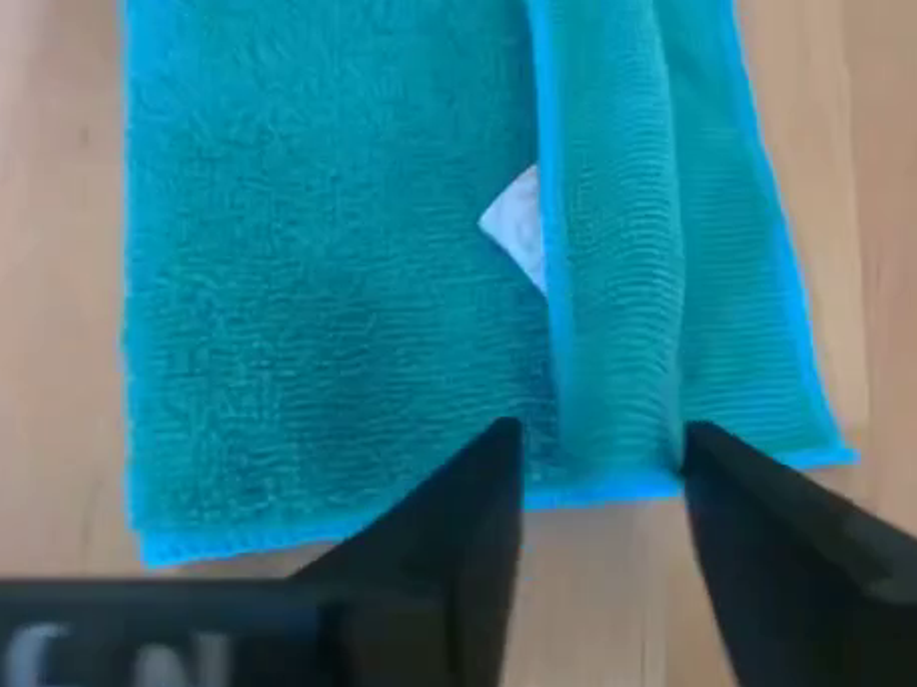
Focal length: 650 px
The lateral move that lines the hand up with the teal towel seen at (343, 331) is 48 mm left.
Compared with the jaws, the small white tag seen at (511, 219) is off to the left.
Measured in the wrist cam image, the teal towel seen at (343, 331)'s vertical distance from the end effector's aim line is 18 mm up.
